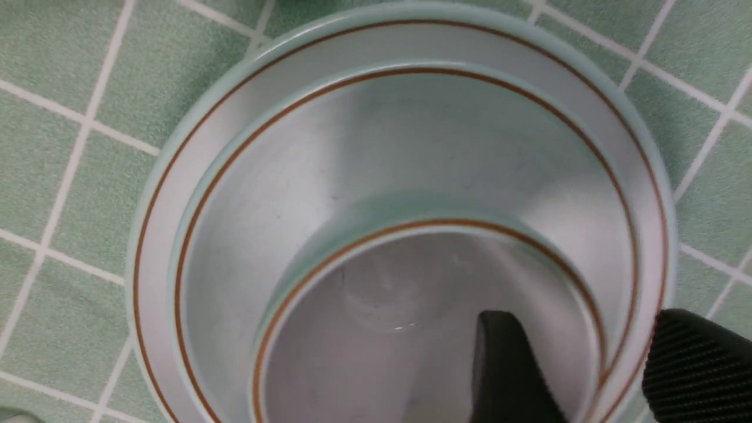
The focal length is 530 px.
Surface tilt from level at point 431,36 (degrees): 16
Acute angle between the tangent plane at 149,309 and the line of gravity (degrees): 73
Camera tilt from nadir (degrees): 14
